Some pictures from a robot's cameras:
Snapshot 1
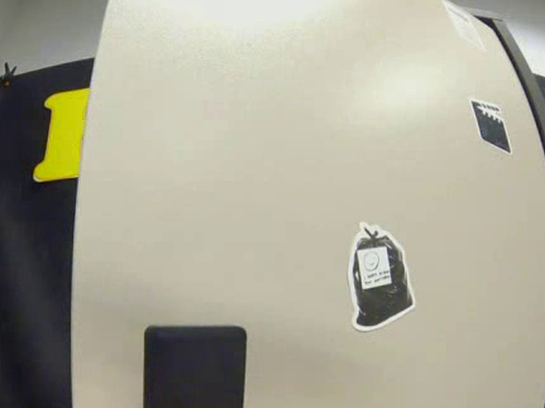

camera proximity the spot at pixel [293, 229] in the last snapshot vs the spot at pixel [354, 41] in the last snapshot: the spot at pixel [293, 229] in the last snapshot
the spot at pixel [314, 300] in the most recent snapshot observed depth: 16.4 cm
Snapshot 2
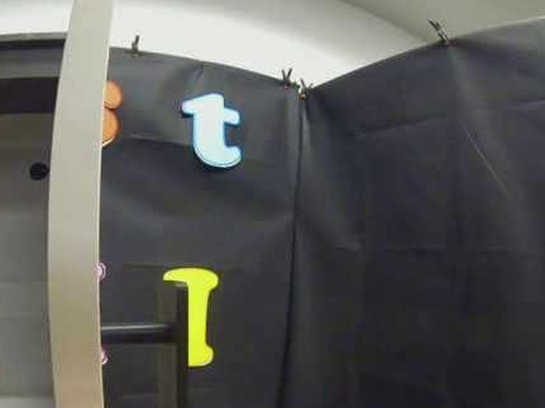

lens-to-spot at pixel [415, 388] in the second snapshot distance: 73.0 cm
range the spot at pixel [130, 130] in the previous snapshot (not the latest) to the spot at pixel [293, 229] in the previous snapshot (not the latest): 8.8 cm
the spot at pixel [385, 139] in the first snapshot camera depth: 19.6 cm
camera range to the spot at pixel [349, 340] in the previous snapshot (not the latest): 16.0 cm
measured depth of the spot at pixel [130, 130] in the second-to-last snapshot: 17.6 cm
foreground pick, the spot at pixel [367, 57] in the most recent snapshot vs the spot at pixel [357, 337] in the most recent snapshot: the spot at pixel [357, 337] in the most recent snapshot
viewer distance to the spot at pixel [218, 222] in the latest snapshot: 94.4 cm
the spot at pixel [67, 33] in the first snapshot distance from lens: 115.8 cm
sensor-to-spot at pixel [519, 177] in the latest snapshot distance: 65.6 cm
